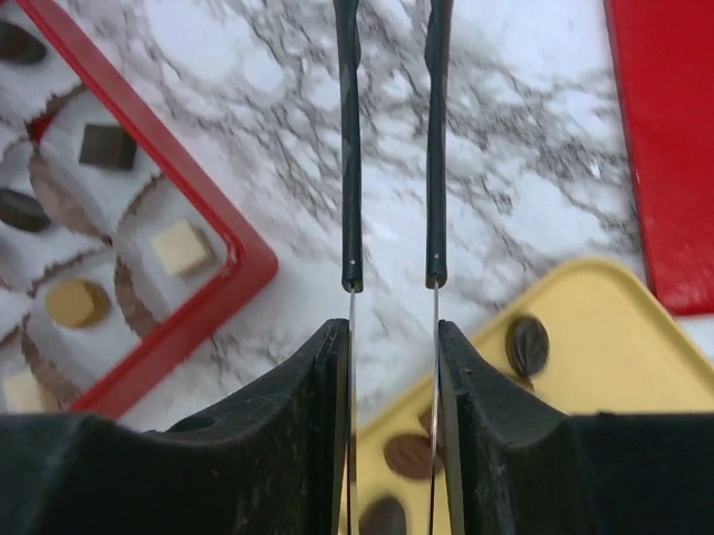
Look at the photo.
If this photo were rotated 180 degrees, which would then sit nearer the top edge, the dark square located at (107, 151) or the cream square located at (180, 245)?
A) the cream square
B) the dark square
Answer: A
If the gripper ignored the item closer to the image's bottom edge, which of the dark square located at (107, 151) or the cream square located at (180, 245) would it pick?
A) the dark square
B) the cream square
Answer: A
